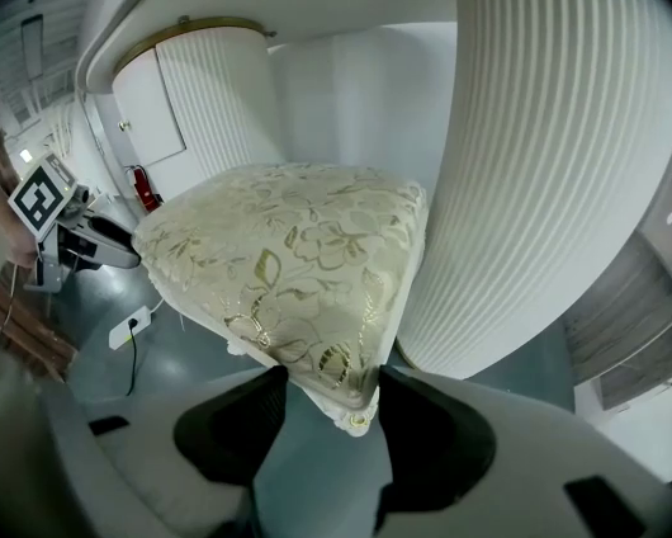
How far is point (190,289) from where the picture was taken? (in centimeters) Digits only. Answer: 11.6
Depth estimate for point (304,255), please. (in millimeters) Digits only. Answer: 123
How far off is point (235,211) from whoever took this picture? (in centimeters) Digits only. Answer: 15.2
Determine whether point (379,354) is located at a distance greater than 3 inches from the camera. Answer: Yes
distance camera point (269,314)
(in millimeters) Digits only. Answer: 107
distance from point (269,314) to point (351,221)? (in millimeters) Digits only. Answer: 85
